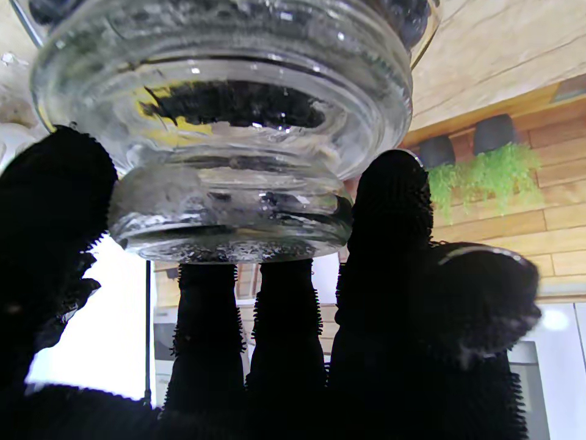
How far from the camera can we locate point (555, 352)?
0.37 metres

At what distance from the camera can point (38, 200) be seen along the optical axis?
0.295ft

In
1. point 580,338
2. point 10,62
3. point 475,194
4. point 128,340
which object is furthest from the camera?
point 128,340

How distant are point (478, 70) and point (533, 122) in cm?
19.6

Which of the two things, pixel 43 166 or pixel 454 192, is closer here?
pixel 43 166

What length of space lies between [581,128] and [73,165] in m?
0.52

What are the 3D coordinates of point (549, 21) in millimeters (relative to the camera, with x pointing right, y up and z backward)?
(194, 149, -251)

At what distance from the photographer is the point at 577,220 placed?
38.3cm

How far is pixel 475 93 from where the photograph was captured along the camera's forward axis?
13.43 inches

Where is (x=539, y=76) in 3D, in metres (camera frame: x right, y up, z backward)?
(0.237, 0.137, -0.318)

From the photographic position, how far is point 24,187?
8.9 cm

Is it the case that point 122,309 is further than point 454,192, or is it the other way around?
point 122,309

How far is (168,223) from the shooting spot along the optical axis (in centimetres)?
9.8

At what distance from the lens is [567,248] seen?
383 millimetres

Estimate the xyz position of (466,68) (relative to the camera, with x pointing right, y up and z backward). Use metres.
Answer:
(0.157, 0.136, -0.303)

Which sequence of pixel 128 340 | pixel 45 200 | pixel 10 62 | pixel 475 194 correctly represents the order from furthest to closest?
pixel 128 340 > pixel 475 194 > pixel 10 62 > pixel 45 200

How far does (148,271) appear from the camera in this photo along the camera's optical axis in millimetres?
1182

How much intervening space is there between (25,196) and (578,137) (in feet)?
1.74

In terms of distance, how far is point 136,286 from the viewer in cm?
115.1

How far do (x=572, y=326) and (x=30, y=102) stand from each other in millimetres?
611

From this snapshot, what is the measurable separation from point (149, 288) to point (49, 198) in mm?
1185

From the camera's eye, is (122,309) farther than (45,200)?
Yes

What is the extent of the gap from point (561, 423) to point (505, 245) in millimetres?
207
